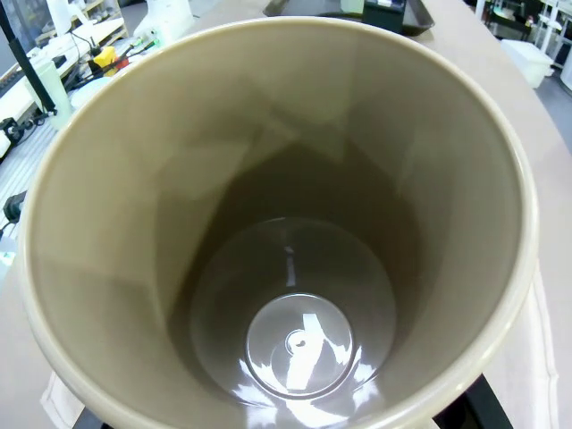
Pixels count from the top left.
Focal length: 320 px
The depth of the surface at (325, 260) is 172 mm.
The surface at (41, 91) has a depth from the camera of 493 mm.
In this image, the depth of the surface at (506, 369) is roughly 159 mm.
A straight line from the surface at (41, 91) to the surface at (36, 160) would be 163 mm long.
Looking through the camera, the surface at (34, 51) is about 950 mm away.
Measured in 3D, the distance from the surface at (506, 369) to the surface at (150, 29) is 986 mm.
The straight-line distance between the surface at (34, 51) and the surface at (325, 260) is 1577 mm.
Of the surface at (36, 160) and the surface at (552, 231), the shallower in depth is the surface at (552, 231).
